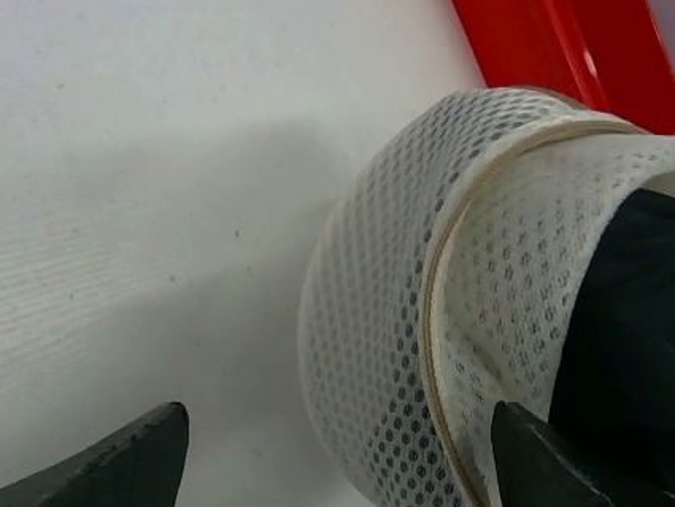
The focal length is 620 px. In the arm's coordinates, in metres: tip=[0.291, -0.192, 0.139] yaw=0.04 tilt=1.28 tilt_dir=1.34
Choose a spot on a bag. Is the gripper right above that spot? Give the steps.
Bag: pixel (380, 350)
Spot straight below the gripper: (124, 450)
Gap right in the picture ≈ 0.015 m
Gap up in the picture ≈ 0.017 m
Picture right, in the arm's axes = (cos(yaw), sin(yaw)) = (cos(0.04), sin(0.04)) = (0.999, 0.040)
Picture up, in the arm's axes = (-sin(yaw), cos(yaw)) = (-0.040, 0.999)
Move = gap right × picture right + gap up × picture up = 0.015 × (0.999, 0.040) + 0.017 × (-0.040, 0.999) = (0.014, 0.018) m
Target = tip + move = (0.291, -0.192) + (0.014, 0.018) = (0.305, -0.174) m
Distance to move = √(0.014² + 0.018²) = 0.023 m
Lined up (within 0.02 m)? 0.023 ≥ 0.02, so no
